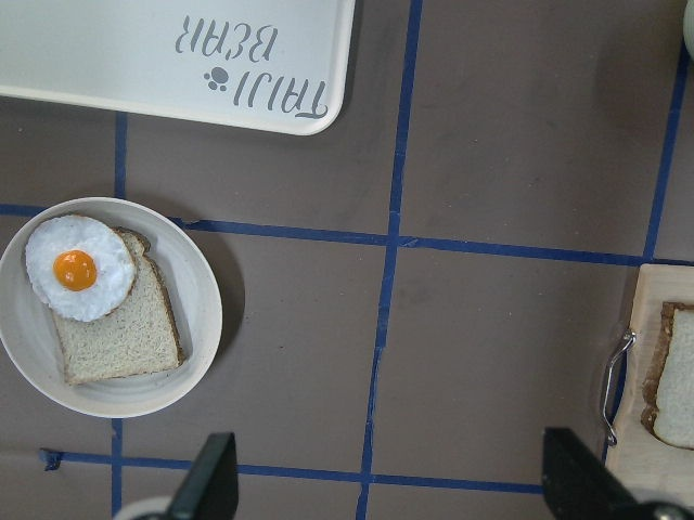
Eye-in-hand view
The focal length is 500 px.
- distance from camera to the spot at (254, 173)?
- roughly 17.4 in
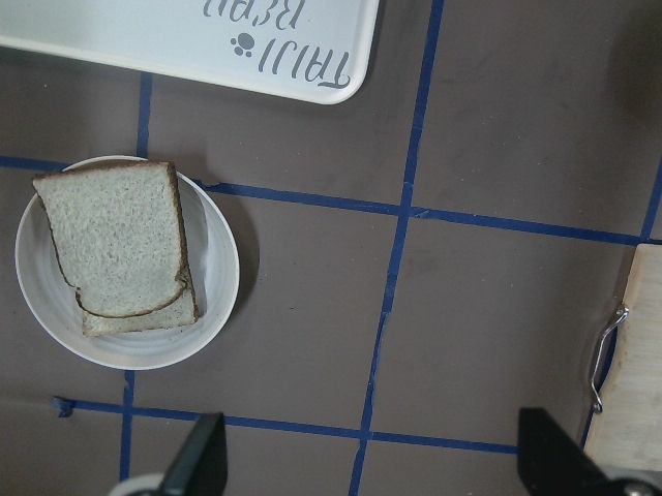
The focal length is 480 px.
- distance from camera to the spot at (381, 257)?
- roughly 18.1 in
